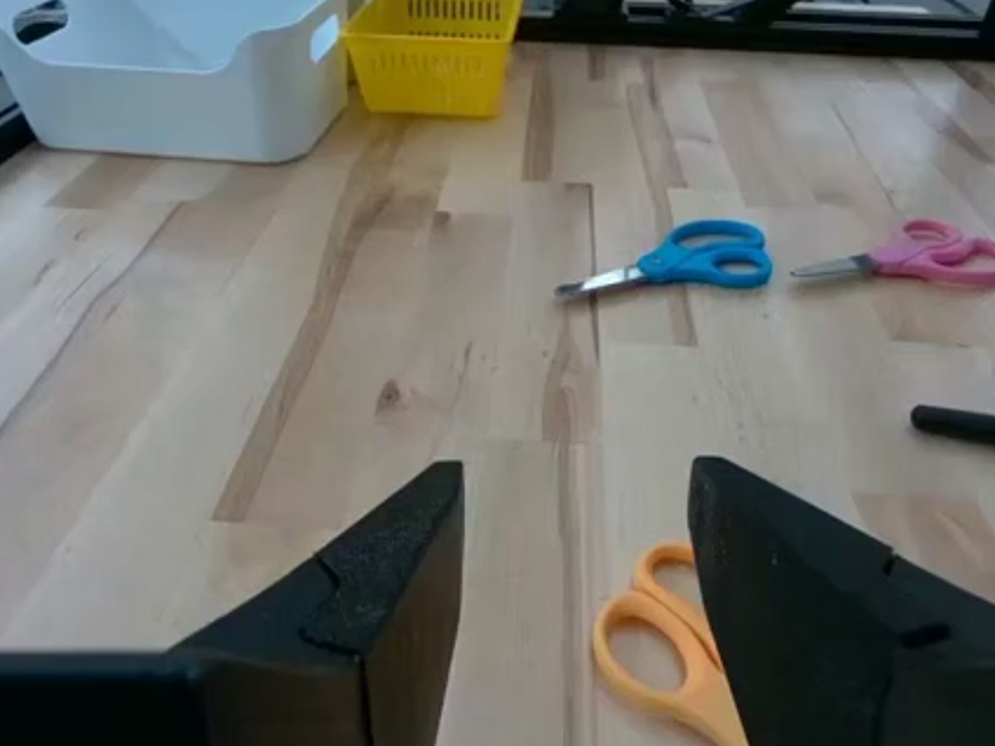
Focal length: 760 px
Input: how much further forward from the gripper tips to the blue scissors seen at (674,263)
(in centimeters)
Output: 27.4 cm or so.
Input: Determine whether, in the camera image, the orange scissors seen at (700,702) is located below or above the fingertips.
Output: The orange scissors seen at (700,702) appears below the fingertips in the camera image.
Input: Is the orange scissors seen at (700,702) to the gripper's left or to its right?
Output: I'd say right.
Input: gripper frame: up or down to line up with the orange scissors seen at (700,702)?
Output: Go down.
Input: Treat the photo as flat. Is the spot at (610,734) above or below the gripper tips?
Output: The spot at (610,734) appears below the gripper tips in the photo.
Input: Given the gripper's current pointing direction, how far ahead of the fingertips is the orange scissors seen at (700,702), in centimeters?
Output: Approx. 5.9 cm.
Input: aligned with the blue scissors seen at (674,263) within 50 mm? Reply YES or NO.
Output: NO
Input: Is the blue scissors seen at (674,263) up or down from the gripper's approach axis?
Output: The gripper should go down.
